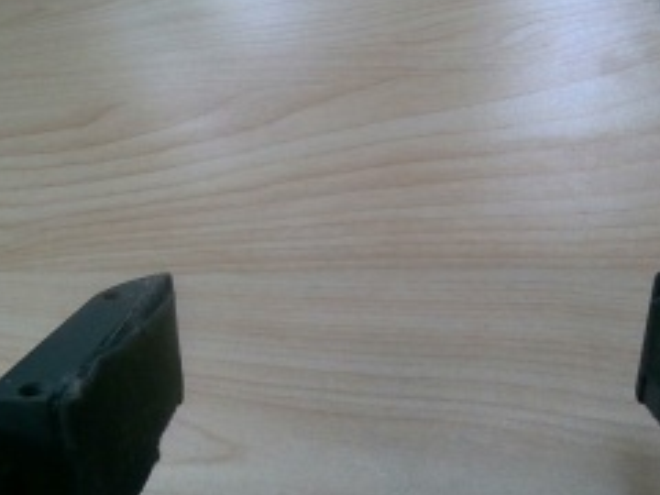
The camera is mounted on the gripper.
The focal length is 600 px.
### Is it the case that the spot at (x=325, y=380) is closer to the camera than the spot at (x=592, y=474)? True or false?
false

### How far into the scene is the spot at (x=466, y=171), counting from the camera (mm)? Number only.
168

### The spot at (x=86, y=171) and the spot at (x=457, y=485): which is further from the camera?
spot at (x=86, y=171)

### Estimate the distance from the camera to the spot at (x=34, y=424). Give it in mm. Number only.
65

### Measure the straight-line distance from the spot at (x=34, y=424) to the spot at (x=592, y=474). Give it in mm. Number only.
94

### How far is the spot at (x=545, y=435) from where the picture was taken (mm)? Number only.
114

